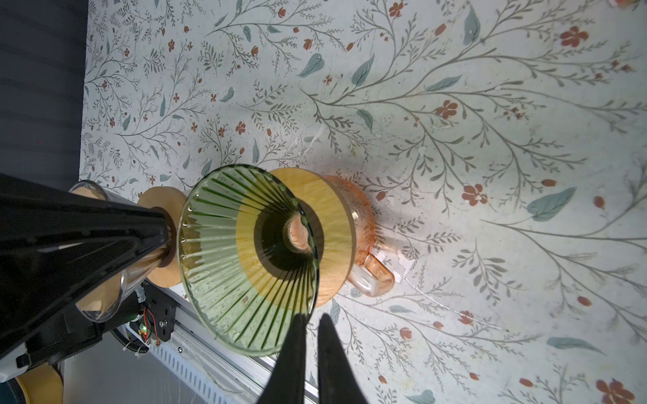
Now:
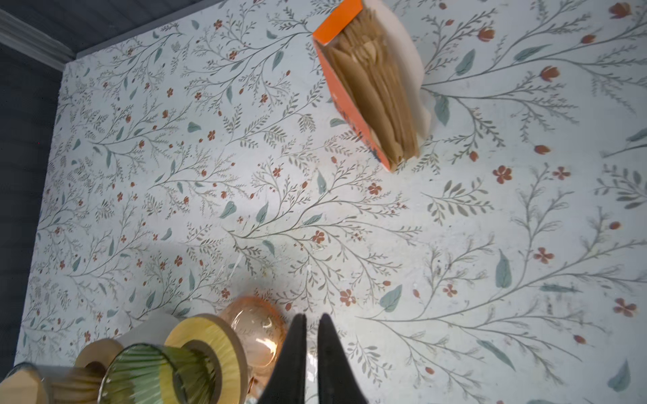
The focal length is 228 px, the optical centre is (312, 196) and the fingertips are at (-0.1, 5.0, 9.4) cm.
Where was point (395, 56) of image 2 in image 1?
out of view
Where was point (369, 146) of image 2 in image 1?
out of view
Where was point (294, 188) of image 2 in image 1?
[421, 34]
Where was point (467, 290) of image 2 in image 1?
out of view
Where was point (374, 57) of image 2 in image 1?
out of view
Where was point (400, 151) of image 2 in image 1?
out of view
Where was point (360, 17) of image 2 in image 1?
out of view
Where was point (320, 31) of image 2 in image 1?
out of view
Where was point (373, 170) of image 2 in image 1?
[581, 3]
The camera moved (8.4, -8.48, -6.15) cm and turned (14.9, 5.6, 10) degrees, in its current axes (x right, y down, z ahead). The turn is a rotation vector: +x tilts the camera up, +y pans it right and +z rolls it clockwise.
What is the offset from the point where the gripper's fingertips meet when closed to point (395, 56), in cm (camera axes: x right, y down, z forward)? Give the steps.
Match in image 1: out of view, so can't triangulate
Estimated depth: about 19.4 cm
Right of the camera: about 7.1 cm
Down from the camera: about -11.3 cm
From the fingertips = (right, down, depth) - fingertips = (7.1, -11.3, 19.4) - (-0.1, 5.0, 9.4) = (7.2, -16.3, 10.0) cm
Would closing now pinch that exact spot? no
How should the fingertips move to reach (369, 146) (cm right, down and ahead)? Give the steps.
Match in image 1: out of view, so can't triangulate
Estimated depth: about 26.6 cm
Right of the camera: about 6.7 cm
Down from the camera: about -5.5 cm
From the fingertips = (right, down, depth) - fingertips = (6.7, -5.5, 26.6) - (-0.1, 5.0, 9.4) = (6.8, -10.5, 17.2) cm
Would closing now pinch that exact spot? no
